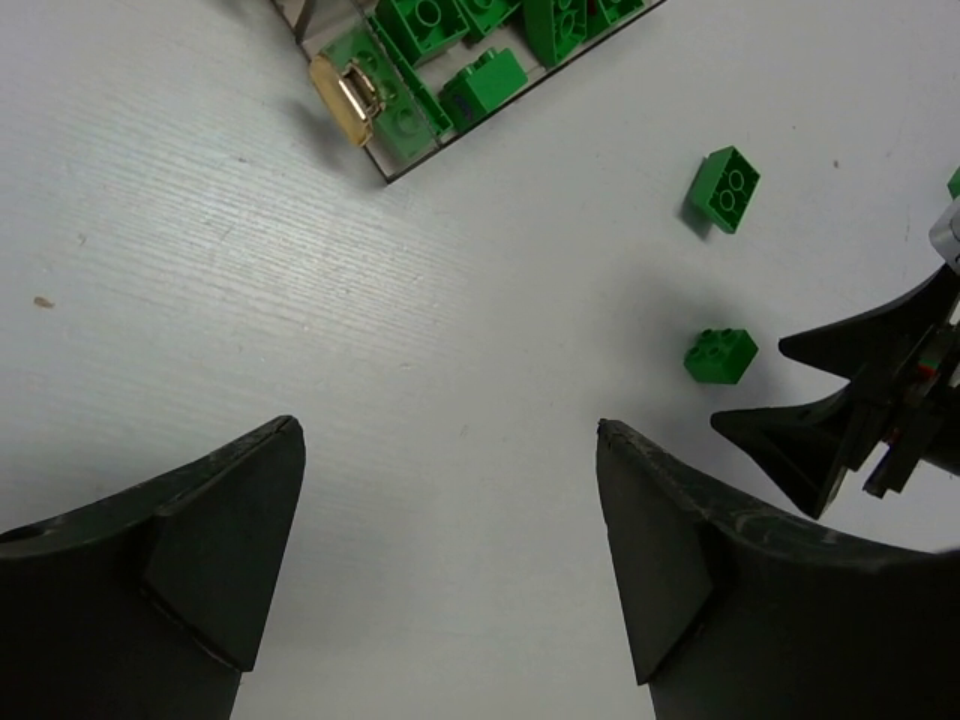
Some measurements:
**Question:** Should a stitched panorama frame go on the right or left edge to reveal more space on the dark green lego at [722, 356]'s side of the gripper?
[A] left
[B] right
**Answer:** B

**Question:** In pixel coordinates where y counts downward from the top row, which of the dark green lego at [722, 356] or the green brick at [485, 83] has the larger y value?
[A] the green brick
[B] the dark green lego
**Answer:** B

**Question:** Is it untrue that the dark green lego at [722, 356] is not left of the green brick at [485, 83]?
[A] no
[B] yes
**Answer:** A

